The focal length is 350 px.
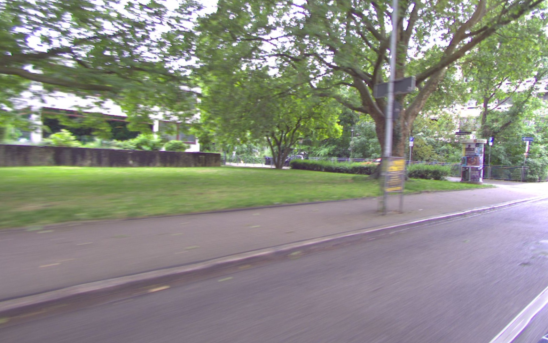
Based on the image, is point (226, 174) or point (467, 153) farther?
point (467, 153)

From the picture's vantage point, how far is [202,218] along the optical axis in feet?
24.5

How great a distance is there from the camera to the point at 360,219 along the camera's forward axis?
27.1 feet

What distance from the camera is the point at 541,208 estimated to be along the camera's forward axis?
40.1 feet

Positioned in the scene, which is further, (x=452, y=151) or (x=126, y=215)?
(x=452, y=151)

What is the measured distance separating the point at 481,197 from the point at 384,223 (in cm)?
885

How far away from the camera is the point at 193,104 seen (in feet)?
56.6

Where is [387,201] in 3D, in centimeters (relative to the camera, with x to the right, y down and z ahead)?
(380, 97, 1158)

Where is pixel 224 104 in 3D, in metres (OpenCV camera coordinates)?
(-2.76, -3.61, 19.37)

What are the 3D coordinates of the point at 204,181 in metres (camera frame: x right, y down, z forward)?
(-2.99, 0.41, 14.98)

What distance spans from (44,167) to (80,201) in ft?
46.9

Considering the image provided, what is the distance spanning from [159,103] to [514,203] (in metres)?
17.5

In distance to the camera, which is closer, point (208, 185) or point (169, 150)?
point (208, 185)

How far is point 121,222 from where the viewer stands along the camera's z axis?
6687 mm

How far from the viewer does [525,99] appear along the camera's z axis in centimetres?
2848

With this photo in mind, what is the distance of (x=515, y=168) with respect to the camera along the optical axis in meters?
29.8

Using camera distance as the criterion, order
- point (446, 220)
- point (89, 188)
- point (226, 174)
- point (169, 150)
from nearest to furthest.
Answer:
point (446, 220)
point (89, 188)
point (226, 174)
point (169, 150)

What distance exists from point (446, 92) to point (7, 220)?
27.6 m

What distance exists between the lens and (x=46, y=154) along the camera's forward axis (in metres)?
21.6

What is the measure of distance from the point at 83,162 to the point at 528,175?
33583 mm

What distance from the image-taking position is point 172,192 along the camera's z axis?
10131mm

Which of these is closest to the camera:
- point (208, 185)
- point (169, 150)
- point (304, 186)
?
point (208, 185)

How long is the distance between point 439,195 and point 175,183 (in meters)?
10.8
